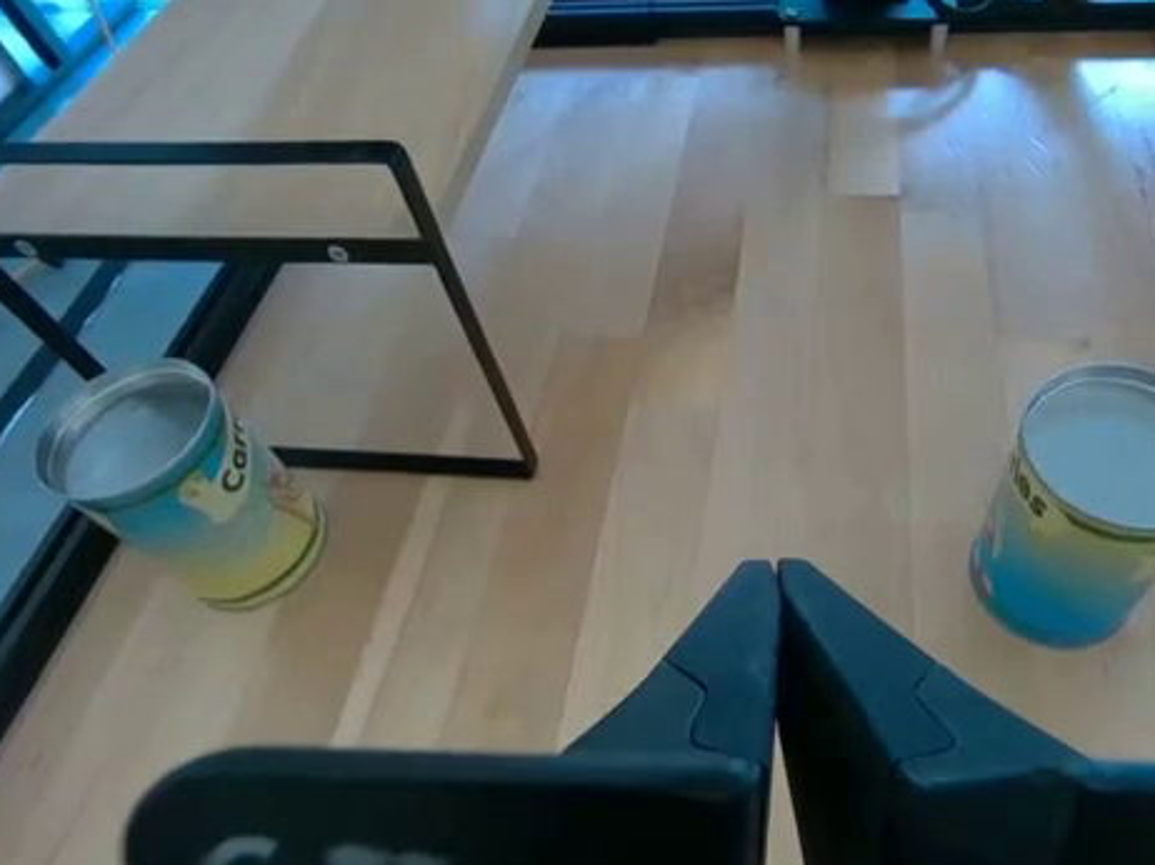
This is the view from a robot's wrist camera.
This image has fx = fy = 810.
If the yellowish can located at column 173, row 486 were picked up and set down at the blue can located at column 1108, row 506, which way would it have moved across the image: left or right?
right
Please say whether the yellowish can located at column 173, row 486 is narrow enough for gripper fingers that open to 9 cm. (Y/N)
Y
